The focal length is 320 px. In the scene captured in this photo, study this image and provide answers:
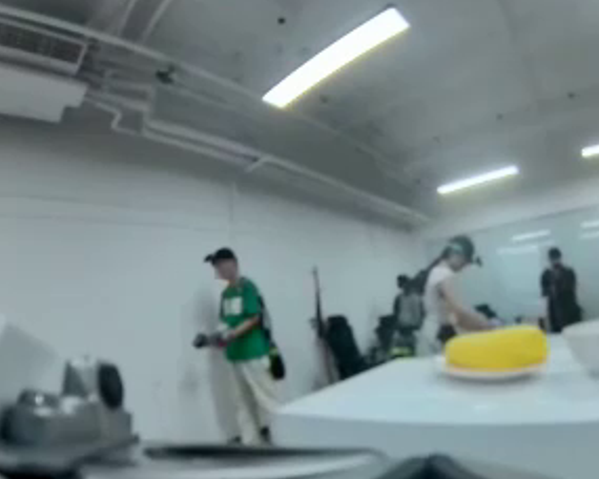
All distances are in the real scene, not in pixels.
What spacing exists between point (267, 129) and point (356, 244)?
2.055 m

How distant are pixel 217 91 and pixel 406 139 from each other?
2928 mm

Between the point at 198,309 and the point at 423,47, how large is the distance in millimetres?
3433

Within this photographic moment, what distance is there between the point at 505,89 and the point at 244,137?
320.2cm

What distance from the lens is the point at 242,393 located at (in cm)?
267.0

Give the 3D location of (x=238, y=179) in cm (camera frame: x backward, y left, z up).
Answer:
(-383.8, 69.5, 67.4)

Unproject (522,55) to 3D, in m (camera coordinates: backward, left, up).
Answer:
(-2.808, -2.235, 2.226)

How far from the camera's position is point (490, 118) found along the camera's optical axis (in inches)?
160.40

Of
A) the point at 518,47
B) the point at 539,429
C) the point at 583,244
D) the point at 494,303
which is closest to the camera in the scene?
the point at 539,429

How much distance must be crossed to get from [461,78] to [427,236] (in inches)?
120.73

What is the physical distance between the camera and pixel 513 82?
127.93 inches

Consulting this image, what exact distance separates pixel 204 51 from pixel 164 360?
2.819 m

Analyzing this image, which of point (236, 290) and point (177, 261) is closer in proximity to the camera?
point (236, 290)

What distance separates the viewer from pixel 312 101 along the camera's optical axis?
4050 millimetres

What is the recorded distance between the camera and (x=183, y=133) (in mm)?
2925

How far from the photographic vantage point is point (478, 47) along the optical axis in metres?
2.851

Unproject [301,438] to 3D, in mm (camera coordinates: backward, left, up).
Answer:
(-324, 11, -220)

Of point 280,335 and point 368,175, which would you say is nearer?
point 280,335

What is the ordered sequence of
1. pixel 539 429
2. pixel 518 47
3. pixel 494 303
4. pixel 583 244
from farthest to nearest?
pixel 494 303, pixel 583 244, pixel 518 47, pixel 539 429

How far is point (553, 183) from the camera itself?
157.64 inches

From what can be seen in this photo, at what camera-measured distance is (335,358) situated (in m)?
3.559

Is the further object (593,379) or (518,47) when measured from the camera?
(518,47)

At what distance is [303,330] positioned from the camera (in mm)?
3807
